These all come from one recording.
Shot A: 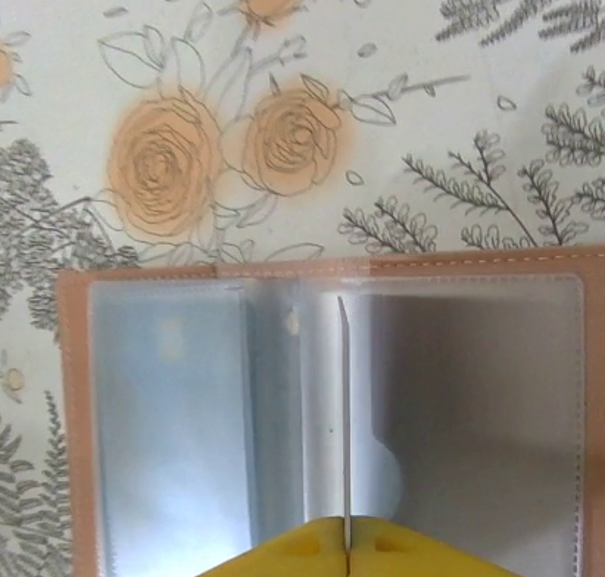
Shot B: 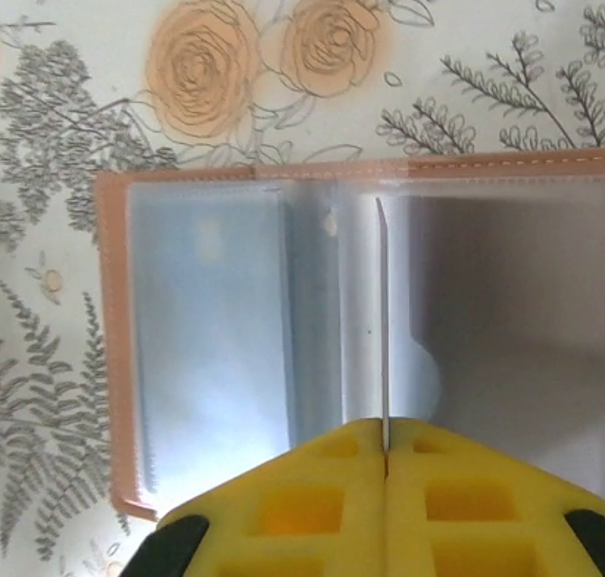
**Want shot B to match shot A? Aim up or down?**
Up.

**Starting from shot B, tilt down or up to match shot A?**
Up.

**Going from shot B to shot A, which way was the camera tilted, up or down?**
Up.

